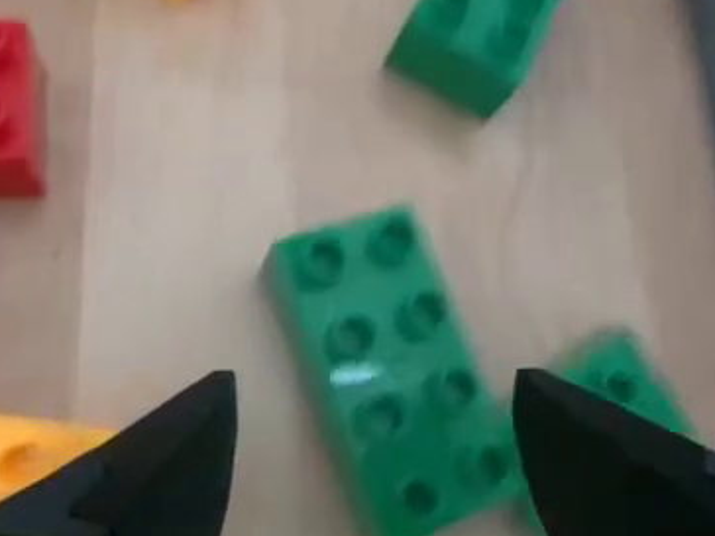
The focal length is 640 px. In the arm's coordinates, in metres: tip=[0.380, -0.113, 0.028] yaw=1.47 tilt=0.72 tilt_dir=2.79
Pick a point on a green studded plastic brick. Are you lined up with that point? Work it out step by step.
Green studded plastic brick: at (389, 372)
Spot straight below the gripper: (355, 404)
Offset right in the image ≈ 0.006 m
Offset up in the image ≈ 0.007 m
Image right, in the arm's axes = (cos(yaw), sin(yaw)) = (cos(1.47), sin(1.47)) = (0.101, 0.995)
Image up, in the arm's axes = (-sin(yaw), cos(yaw)) = (-0.995, 0.101)
Move = offset right · image right + offset up · image up = 0.006 · (0.101, 0.995) + 0.007 · (-0.995, 0.101) = (-0.006, 0.007) m
Target = tip + move = (0.380, -0.113) + (-0.006, 0.007) = (0.374, -0.106) m
Distance to move = √((-0.006)² + 0.007²) = 0.009 m
Lined up (within 0.02 m)? 0.009 < 0.02, so yes
